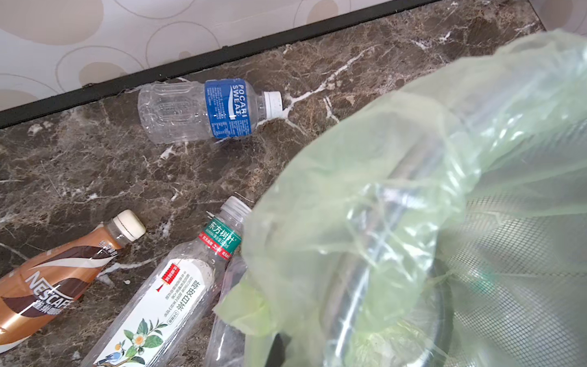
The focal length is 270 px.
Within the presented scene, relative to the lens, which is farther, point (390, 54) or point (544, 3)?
point (544, 3)

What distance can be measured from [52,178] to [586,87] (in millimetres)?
464

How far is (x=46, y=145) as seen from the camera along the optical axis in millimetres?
347

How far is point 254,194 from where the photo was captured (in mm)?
357

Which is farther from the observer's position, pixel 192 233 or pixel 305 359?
pixel 192 233

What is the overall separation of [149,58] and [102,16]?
7.3cm

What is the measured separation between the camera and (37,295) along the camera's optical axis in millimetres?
261

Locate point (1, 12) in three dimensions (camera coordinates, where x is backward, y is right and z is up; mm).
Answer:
(-283, -285, 156)

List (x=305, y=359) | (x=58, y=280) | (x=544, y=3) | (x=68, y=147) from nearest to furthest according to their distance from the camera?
(x=305, y=359) < (x=58, y=280) < (x=68, y=147) < (x=544, y=3)

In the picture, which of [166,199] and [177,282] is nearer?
[177,282]

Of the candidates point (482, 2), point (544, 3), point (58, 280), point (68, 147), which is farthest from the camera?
point (544, 3)

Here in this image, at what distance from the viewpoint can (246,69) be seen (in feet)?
1.305

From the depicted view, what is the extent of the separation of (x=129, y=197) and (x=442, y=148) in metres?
0.360

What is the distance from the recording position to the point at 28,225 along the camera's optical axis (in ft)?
1.065

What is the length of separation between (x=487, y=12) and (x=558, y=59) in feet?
1.691

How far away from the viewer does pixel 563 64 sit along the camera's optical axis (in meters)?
0.087

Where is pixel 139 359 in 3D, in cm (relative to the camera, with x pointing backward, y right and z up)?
(-24.9, -14.0, -15.1)

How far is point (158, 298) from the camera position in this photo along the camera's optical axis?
266 millimetres

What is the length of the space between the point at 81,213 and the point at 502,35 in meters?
0.679

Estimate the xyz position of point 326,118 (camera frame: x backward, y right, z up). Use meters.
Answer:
(-0.393, 0.048, 0.086)

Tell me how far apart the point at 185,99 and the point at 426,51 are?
0.374 m

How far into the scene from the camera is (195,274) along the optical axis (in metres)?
0.273

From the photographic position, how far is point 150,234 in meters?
0.334
